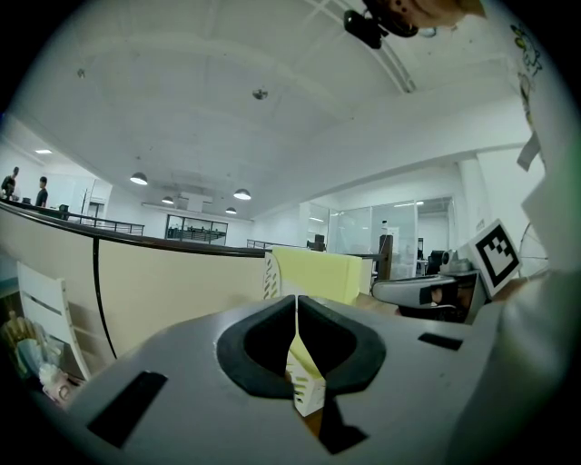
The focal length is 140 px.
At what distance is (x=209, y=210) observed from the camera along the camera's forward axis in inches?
218.58

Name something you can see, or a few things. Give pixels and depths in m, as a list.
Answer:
- folder [315,273]: 0.214 m

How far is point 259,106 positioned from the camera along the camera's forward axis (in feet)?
6.859

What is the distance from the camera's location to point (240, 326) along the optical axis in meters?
0.061

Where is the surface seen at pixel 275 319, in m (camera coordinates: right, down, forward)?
(-0.011, 0.057, 0.080)

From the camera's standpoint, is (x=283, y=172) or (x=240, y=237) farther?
(x=240, y=237)

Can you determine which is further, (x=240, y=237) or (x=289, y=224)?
(x=240, y=237)

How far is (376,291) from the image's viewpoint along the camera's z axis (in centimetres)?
14.5

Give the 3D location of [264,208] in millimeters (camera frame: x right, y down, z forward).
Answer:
(-1053, -859, 5033)

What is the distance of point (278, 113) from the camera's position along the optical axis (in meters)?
2.249

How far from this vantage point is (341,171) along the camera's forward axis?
2.376 meters

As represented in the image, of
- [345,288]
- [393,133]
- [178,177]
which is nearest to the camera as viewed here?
[345,288]

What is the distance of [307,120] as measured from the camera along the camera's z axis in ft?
7.804

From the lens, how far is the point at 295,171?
3644 mm

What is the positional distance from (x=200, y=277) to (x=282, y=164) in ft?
13.772

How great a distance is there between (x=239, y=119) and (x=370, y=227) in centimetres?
431.0

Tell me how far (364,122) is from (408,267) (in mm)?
3396

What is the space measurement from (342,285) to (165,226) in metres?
7.489
